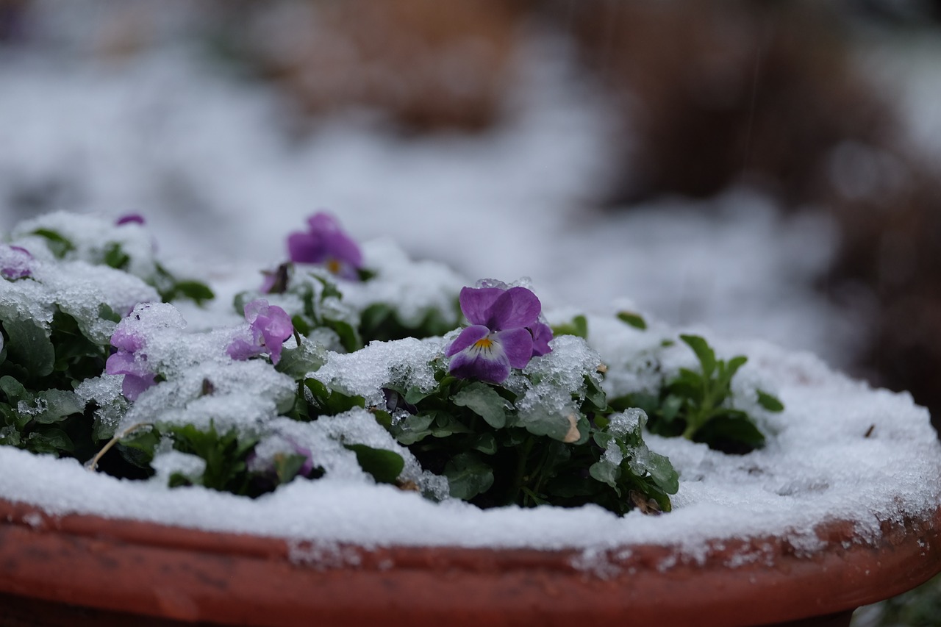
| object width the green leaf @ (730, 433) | 17 millimeters |
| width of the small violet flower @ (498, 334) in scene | 32 millimeters |
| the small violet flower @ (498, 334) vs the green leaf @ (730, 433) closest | the small violet flower |
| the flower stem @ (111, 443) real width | 2 millimeters |
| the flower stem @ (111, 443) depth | 402 millimeters |
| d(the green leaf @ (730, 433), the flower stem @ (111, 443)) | 259 millimeters |
